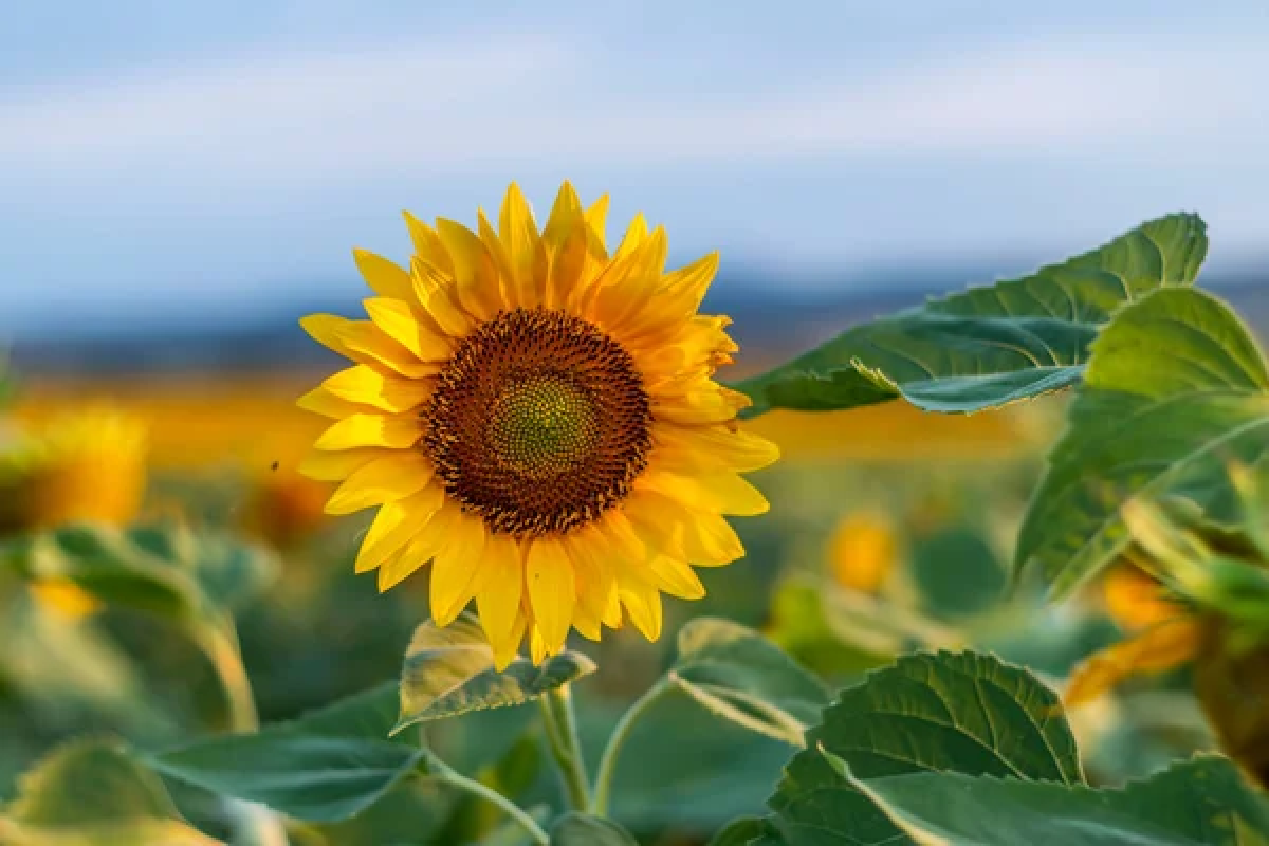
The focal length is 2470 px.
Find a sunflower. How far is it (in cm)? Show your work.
Pixel: (538, 424)
Opposite edges: (373, 254), (682, 597)
Apparent size = √((682 - 373)² + (597 - 254)²) = 462 px
Physical size ≈ 16.1 cm
Depth = focal length × physical size / apparent size = 2470 × 16.1 / 462 = 86.1 cm
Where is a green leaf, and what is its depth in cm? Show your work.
Pixel: (990, 333)
Opposite edges: (753, 413), (1206, 252)
Apparent size = √((1206 - 753)² + (413 - 252)²) = 481 px
Physical size ≈ 16.2 cm
Depth = focal length × physical size / apparent size = 2470 × 16.2 / 481 = 83.2 cm
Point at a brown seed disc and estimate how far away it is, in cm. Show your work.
Pixel: (538, 424)
Opposite edges: (481, 517), (597, 328)
Apparent size = √((597 - 481)² + (517 - 328)²) = 222 px
Physical size ≈ 8.0 cm
Depth = focal length × physical size / apparent size = 2470 × 8.0 / 222 = 89.0 cm
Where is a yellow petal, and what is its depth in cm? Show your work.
Pixel: (364, 343)
Opposite edges: (301, 320), (434, 371)
Apparent size = √((434 - 301)² + (371 - 320)²) = 142 px
Physical size ≈ 4.8 cm
Depth = focal length × physical size / apparent size = 2470 × 4.8 / 142 = 83.5 cm
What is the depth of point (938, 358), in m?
0.834
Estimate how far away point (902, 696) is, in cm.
75.8
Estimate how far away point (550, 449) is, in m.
0.907
